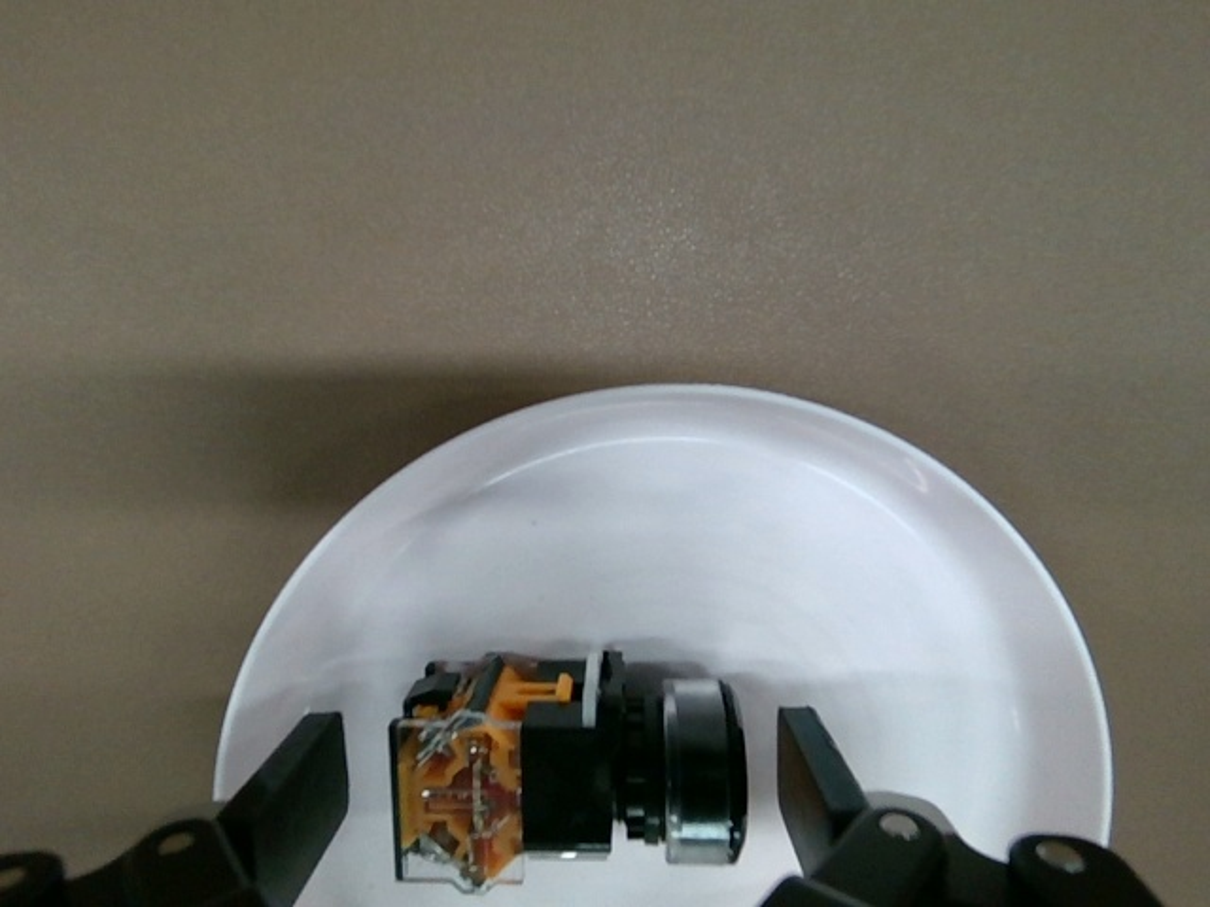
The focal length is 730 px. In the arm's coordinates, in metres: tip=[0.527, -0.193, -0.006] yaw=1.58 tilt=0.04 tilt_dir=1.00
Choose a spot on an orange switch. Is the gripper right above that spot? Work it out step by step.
Orange switch: pixel (570, 775)
Going straight down, the gripper lands at: (561, 722)
Error right in the picture ≈ 0.002 m
Error up in the picture ≈ 0.004 m
Picture right, in the arm's axes = (cos(yaw), sin(yaw)) = (cos(1.58), sin(1.58)) = (-0.009, 1.000)
Picture up, in the arm's axes = (-sin(yaw), cos(yaw)) = (-1.000, -0.009)
Move = error right * picture right + error up * picture up = 0.002 * (-0.009, 1.000) + 0.004 * (-1.000, -0.009) = (-0.004, 0.002) m
Target = tip + move = (0.527, -0.193) + (-0.004, 0.002) = (0.523, -0.191) m
Length of the move = sqrt((-0.004)^2 + 0.002^2) = 0.004 m
Lined up (within 0.02 m)? 0.004 < 0.02, so yes
